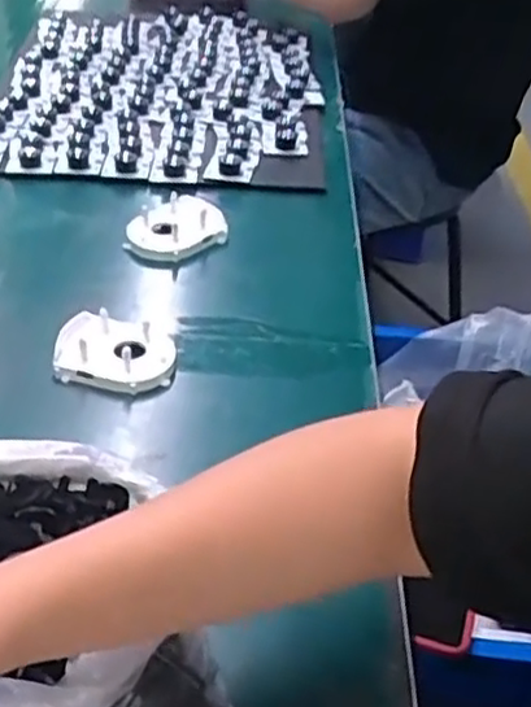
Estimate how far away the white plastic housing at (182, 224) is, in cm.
70.8
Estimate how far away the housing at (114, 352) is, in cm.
58.9
